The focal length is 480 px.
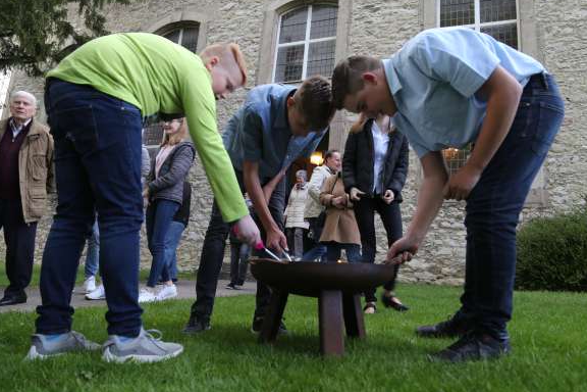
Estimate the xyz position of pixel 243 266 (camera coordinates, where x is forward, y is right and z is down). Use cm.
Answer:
(710, -74, 104)

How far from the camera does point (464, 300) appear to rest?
2.70 meters

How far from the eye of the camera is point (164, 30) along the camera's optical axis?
1273 cm

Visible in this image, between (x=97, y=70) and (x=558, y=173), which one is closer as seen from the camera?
(x=97, y=70)

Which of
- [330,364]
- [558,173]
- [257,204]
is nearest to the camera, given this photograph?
[330,364]

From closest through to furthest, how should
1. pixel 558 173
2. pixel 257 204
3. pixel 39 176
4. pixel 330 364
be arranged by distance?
1. pixel 330 364
2. pixel 257 204
3. pixel 39 176
4. pixel 558 173

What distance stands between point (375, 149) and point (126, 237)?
9.51 feet

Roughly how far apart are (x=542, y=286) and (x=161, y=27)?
420 inches

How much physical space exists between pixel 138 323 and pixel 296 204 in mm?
6148

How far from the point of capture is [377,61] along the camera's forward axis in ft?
7.24

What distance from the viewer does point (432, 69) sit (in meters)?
1.98

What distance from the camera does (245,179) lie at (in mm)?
2982

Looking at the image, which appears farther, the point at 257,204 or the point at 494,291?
the point at 257,204

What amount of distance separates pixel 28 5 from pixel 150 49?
19.7 feet

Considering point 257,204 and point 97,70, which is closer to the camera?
point 97,70

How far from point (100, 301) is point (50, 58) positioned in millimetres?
5333

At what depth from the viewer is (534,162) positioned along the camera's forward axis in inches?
82.0

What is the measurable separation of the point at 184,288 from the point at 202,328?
12.4 feet

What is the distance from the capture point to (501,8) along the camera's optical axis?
9103 millimetres

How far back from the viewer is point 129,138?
2119mm

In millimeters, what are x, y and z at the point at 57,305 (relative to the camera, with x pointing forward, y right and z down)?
(2219, -1069, 496)

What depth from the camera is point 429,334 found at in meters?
2.81

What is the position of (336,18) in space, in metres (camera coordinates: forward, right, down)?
(10.62, 0.96, -3.92)
